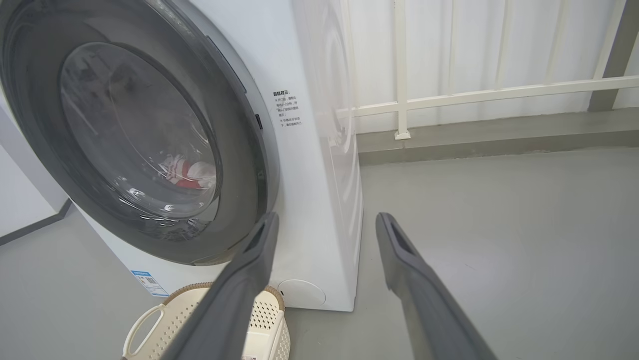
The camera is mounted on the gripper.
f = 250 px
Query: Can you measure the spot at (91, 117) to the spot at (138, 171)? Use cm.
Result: Around 13.2 cm
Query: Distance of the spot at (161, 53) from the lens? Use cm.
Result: Around 28.8 cm
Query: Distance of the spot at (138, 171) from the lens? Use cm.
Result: Around 51.6 cm
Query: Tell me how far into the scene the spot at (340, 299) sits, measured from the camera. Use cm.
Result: Around 51.6 cm
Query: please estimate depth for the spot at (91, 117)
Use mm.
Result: Around 432 mm
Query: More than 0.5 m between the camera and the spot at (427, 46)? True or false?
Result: True
